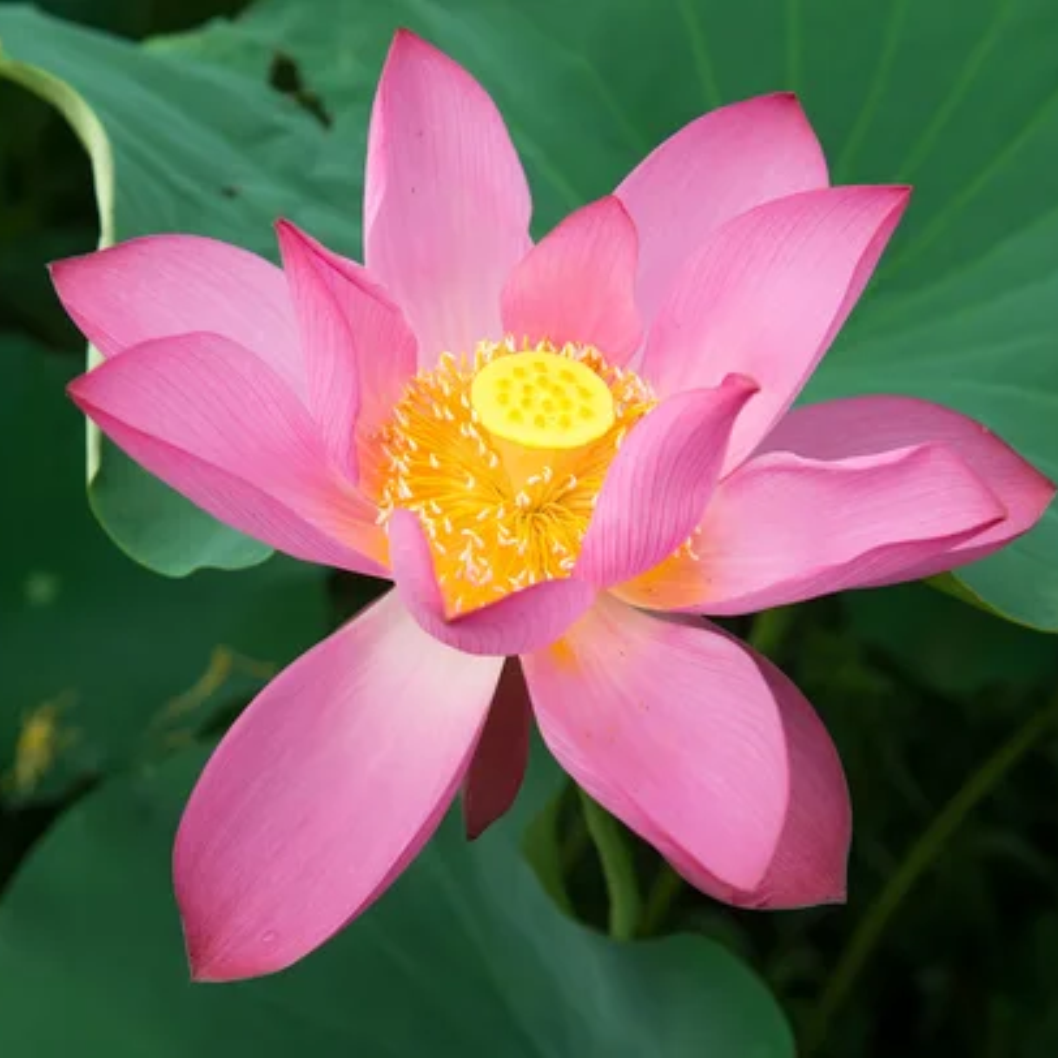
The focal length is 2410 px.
Lengthwise, the yellow seed pod comes in at around three centimetres.
Width-wise, the pink lotus flower at (532, 496) comes in at nineteen centimetres.
A gripper closing on the flower center at (506, 459) needs an opening of about six centimetres.
The photo places the yellow seed pod at a depth of fifty-one centimetres.
